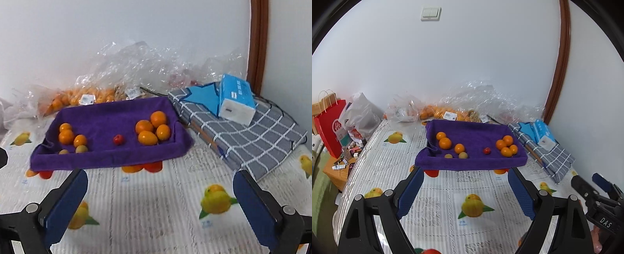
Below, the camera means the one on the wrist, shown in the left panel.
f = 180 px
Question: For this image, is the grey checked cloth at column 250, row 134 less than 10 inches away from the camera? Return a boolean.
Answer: False

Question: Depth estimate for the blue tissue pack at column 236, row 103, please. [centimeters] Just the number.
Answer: 39.0

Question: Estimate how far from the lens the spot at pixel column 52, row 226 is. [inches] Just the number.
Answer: 2.6

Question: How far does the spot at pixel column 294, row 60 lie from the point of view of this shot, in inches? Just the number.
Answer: 17.3

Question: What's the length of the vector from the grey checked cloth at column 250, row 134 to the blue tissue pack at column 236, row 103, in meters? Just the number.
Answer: 0.082

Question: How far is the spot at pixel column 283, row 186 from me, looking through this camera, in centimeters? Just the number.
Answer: 26.9

